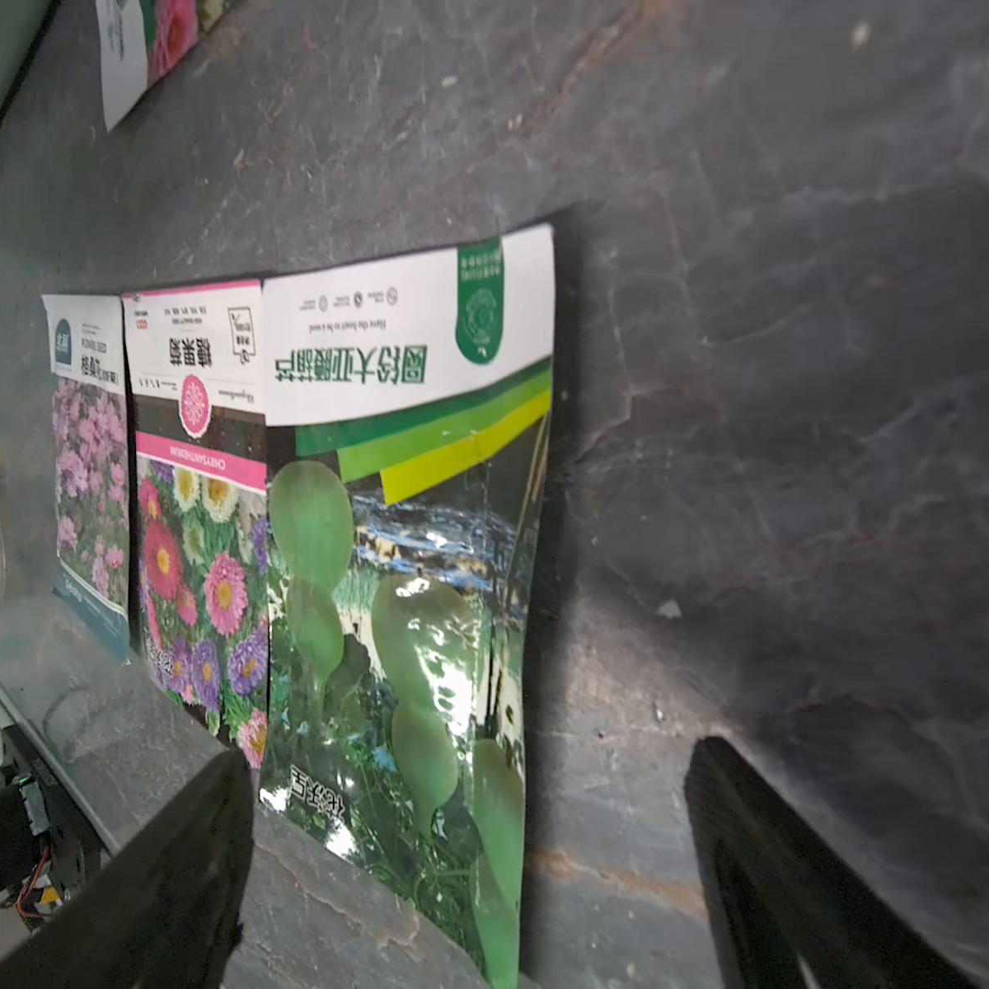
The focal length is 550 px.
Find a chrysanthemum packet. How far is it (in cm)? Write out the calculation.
Position in the image: (190, 327)
Opposite edges: (191, 288), (209, 729)
Span in pixels = sqrt((209 - 191)**2 + (729 - 288)**2) = 441 px
True span ~ 17.3 cm
Depth = focal length * true span / span in pixels = 550 * 17.3 / 441 = 21.6 cm
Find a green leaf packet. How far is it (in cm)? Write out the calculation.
Position in the image: (405, 344)
Opposite edges: (405, 898), (409, 256)
Span in pixels = sqrt((409 - 405)**2 + (898 - 256)**2) = 642 px
True span ~ 17.4 cm
Depth = focal length * true span / span in pixels = 550 * 17.4 / 642 = 14.9 cm
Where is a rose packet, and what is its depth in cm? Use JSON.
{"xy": [80, 317], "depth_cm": 29.7}
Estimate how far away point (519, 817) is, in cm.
13.5
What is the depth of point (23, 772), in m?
0.44
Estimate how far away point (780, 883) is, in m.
0.07
